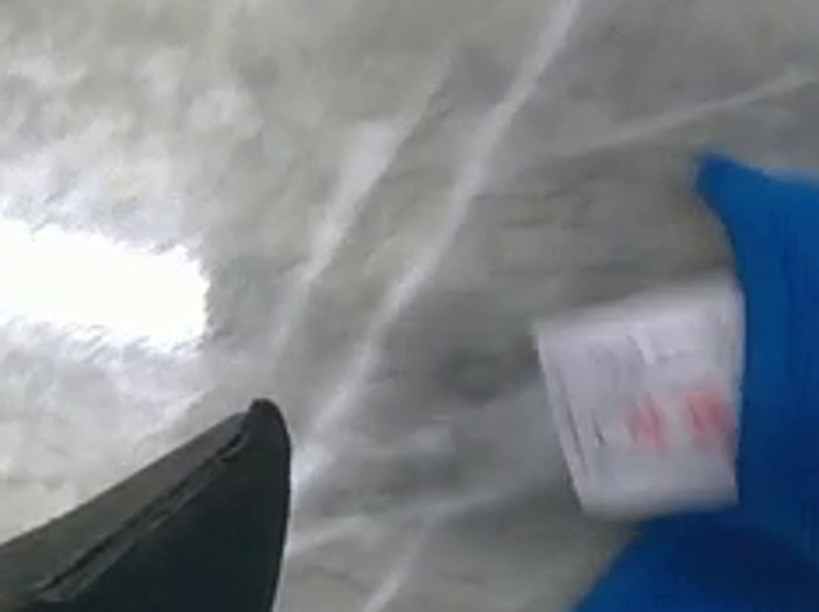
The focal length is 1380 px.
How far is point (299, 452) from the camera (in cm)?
18.9
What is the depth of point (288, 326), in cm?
18.4
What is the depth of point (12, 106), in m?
0.172
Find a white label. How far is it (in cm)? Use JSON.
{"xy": [642, 375], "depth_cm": 19.2}
